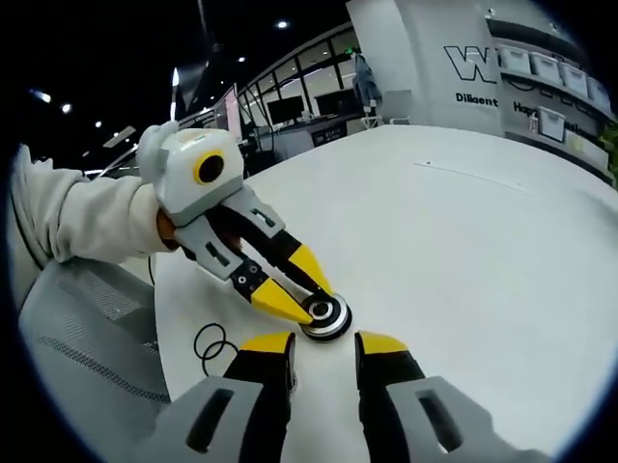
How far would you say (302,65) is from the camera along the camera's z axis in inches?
122.16

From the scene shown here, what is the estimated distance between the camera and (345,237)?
25.5 centimetres

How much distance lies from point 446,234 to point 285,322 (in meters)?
0.203

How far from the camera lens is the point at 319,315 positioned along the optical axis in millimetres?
150

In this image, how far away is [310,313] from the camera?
15.4cm

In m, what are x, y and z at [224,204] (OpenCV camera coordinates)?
(-0.084, -0.030, 0.168)

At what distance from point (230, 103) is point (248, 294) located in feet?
2.616

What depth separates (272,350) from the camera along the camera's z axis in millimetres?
85

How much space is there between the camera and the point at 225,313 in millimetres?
197

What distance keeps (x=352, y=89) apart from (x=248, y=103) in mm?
3219

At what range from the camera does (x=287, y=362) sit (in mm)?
79

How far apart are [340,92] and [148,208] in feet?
11.138

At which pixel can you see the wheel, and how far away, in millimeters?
(323,315), 149 millimeters

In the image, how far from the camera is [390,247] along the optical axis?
0.724ft

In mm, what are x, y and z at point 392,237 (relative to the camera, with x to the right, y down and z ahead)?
(88, 1, 233)

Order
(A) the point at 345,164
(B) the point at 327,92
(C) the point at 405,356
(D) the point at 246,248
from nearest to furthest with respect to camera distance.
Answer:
(C) the point at 405,356 → (D) the point at 246,248 → (A) the point at 345,164 → (B) the point at 327,92

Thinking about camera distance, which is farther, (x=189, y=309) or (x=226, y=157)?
(x=189, y=309)

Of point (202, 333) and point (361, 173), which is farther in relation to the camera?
point (361, 173)
